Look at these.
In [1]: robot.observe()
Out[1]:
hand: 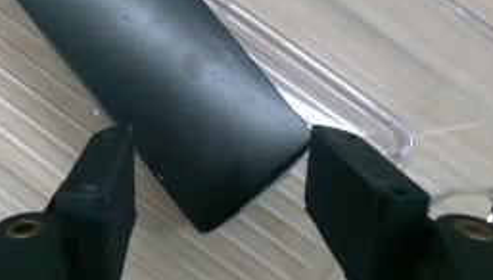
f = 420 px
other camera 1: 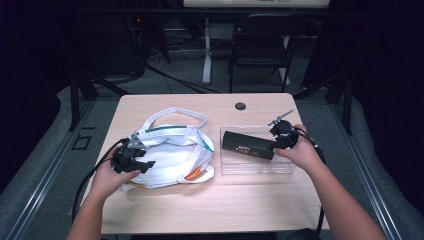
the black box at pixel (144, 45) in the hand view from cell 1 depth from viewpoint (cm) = 12.3
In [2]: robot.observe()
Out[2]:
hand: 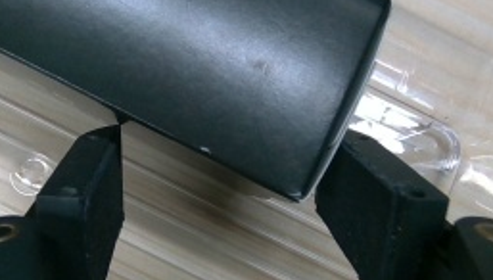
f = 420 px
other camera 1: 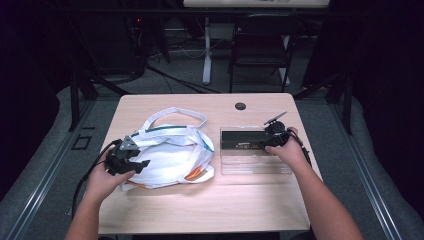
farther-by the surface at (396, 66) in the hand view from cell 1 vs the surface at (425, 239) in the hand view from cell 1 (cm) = 14.3
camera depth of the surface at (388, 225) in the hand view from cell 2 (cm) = 7.8
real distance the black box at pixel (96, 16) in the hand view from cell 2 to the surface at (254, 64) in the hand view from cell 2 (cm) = 3.6
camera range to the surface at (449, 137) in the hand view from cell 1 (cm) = 22.1
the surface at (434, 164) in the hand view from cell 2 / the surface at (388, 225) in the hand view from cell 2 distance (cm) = 8.9
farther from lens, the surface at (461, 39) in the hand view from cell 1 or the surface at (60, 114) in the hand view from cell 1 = surface at (461, 39) in the hand view from cell 1
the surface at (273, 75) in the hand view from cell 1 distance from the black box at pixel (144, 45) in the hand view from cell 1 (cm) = 9.1
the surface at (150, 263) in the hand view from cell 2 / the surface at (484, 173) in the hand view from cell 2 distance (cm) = 12.1
